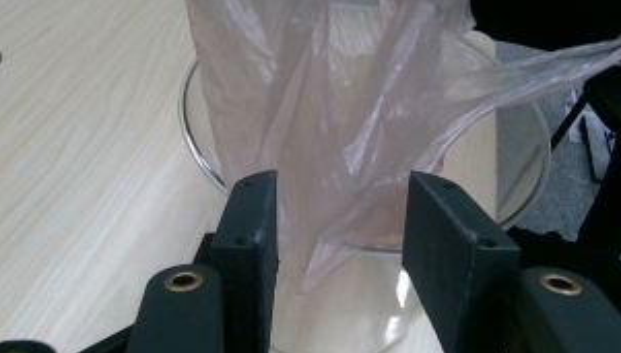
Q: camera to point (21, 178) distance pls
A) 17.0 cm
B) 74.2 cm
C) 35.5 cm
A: C
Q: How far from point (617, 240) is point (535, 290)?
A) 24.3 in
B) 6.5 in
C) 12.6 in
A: A
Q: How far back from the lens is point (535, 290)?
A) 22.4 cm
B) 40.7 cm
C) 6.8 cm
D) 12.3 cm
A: C
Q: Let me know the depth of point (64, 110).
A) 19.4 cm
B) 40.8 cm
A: B
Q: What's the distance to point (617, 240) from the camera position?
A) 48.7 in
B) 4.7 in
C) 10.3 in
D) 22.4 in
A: D
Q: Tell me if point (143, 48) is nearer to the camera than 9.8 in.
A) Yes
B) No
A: B
